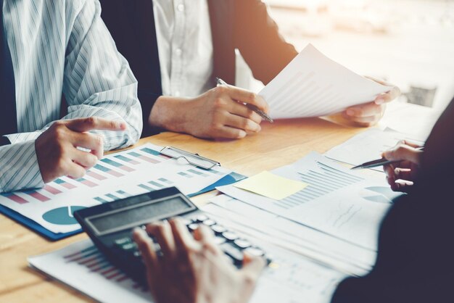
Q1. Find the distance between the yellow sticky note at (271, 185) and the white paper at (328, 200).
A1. Approximately 7.5 centimetres.

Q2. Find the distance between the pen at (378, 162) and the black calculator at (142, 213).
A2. Approximately 34.2 centimetres.

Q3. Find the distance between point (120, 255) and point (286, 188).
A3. Approximately 26.9 centimetres.

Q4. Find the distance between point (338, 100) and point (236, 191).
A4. Approximately 34.6 centimetres.

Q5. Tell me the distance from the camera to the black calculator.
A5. Approximately 79.5 centimetres.

